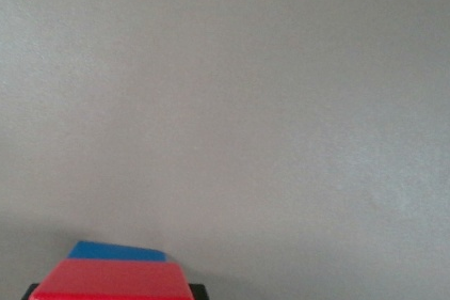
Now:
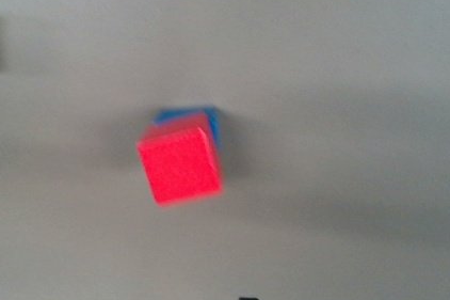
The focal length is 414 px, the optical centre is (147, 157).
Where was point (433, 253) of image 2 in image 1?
out of view
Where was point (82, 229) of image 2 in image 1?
out of view
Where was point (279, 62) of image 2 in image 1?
[271, 207]
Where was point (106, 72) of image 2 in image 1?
[3, 161]
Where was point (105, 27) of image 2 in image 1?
[20, 93]
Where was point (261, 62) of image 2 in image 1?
[245, 201]
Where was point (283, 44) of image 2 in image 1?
[279, 182]
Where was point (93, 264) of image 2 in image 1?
out of view
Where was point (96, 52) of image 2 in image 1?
out of view
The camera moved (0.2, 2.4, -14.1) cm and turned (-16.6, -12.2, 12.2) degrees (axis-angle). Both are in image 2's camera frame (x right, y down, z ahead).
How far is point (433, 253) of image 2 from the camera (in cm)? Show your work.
Same point in image 1: out of view, so can't triangulate
Depth by eye ≈ 37.9 cm
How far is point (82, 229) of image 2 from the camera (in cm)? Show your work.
Same point in image 1: out of view, so can't triangulate
Depth by eye ≈ 43.5 cm
